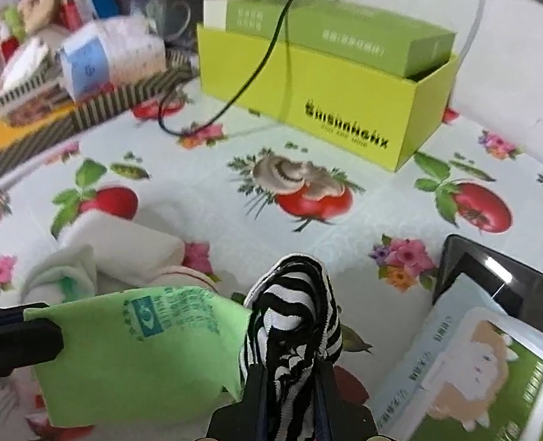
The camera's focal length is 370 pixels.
The estimated distance from the surface at (515,5) to the surface at (160,135) is 43cm.
The surface at (53,68) has a depth from the camera of 54cm.
Of the surface at (539,218) and the surface at (404,366), the one with the larger depth is the surface at (539,218).
Of the surface at (490,9) and the surface at (195,257), the one farther from the camera is the surface at (490,9).
Measured point to point, the surface at (195,257) and the surface at (404,366) are 17cm apart.
The camera sees the surface at (160,135) at a depth of 39cm.
The surface at (53,68) and the surface at (539,218) sit about 74cm from each other.
By my estimate, the surface at (515,5) is 30cm from the camera.
